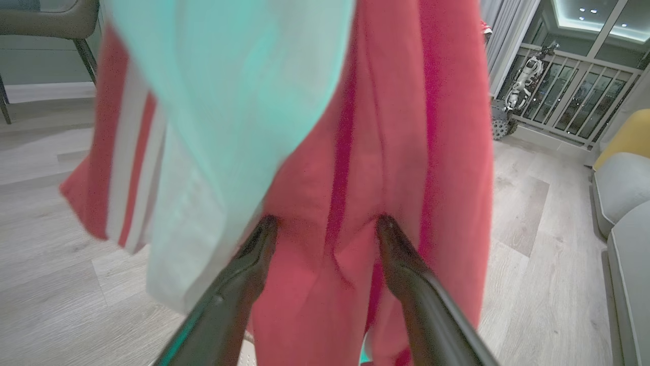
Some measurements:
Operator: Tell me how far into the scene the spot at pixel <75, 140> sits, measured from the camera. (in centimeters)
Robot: 115.2cm
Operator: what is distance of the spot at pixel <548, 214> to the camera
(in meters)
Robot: 1.398m
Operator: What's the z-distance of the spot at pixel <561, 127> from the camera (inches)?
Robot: 111.3in
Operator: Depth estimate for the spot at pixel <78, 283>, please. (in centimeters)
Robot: 60.1cm
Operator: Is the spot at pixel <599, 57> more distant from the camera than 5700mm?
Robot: no
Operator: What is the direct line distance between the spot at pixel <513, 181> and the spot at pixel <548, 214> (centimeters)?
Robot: 37.3cm
